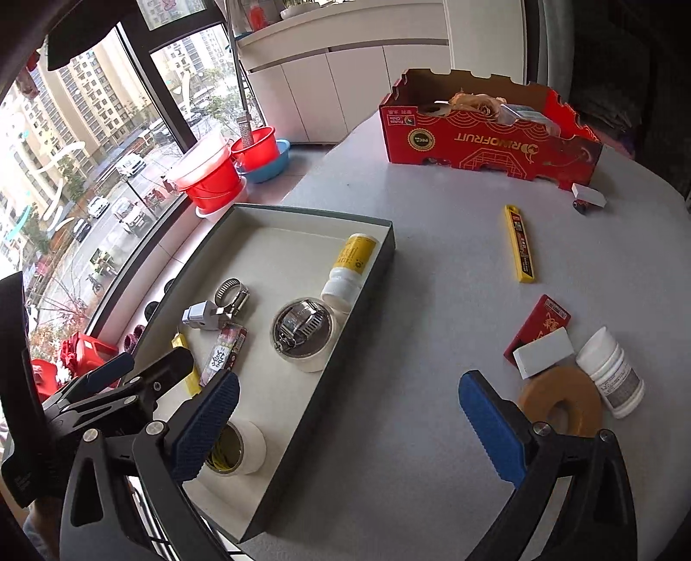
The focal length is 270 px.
Prompt: So which is further, pixel (x=429, y=332) or pixel (x=311, y=152)?
Response: Pixel (x=311, y=152).

Prompt: depth of pixel (x=269, y=431)
Measure in inches.
Response: Roughly 7.2 inches.

Prompt: depth from camera for pixel (x=273, y=248)
Measure in inches.
Response: Roughly 11.1 inches.

Prompt: Say how far pixel (x=466, y=496) is from pixel (x=378, y=408). Measure in inches.
Response: Roughly 3.8 inches.

